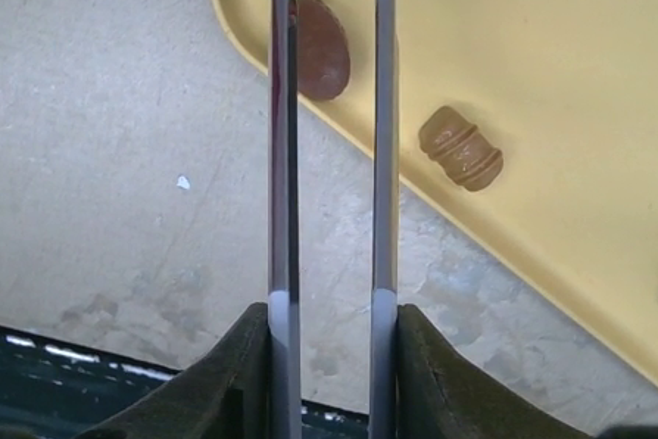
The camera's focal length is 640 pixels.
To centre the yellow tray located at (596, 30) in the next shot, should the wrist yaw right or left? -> right
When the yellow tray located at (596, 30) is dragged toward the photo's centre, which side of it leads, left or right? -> left
